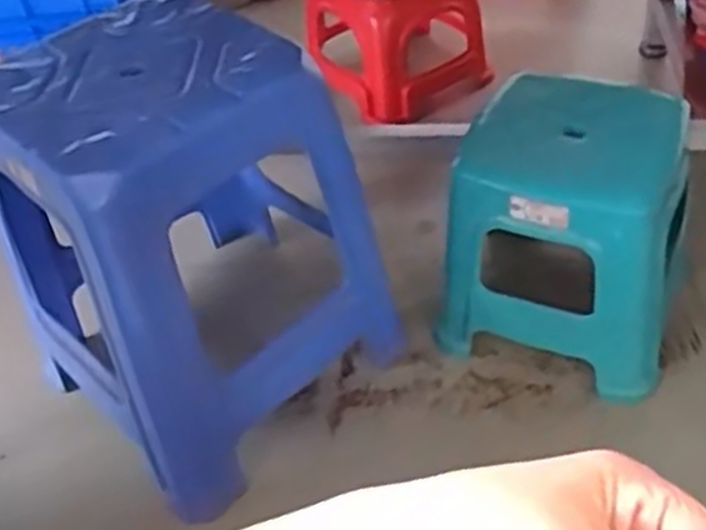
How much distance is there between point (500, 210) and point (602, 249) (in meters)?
0.118

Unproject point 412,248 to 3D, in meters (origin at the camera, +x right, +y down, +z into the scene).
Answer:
(0.092, -0.026, 1.304)

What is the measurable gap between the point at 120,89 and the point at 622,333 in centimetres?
61.0

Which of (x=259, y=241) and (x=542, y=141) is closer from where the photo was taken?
(x=542, y=141)

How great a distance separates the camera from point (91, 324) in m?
1.251

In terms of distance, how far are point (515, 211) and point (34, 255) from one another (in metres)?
0.533

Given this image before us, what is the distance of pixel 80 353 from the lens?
1036 millimetres

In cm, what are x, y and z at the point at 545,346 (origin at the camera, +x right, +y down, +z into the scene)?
(23.4, 9.8, 104.2)

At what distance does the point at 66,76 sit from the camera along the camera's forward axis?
35.30 inches

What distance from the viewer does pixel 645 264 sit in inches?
35.91

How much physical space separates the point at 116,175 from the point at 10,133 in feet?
0.553

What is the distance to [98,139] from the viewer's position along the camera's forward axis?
0.820 m

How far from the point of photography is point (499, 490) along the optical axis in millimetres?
314

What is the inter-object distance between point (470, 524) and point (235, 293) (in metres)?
1.037

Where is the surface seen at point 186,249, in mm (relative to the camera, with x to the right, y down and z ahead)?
(-242, -25, 1312)

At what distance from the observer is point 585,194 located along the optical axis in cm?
88.4

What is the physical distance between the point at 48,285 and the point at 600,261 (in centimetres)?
61.9

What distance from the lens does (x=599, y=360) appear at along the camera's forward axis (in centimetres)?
102.7

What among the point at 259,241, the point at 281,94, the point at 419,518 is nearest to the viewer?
the point at 419,518

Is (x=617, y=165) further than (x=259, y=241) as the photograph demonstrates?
No

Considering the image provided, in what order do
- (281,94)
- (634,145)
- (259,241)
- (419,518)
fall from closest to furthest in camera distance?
(419,518)
(281,94)
(634,145)
(259,241)

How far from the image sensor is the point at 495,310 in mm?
1055

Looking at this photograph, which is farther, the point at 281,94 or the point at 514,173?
the point at 514,173
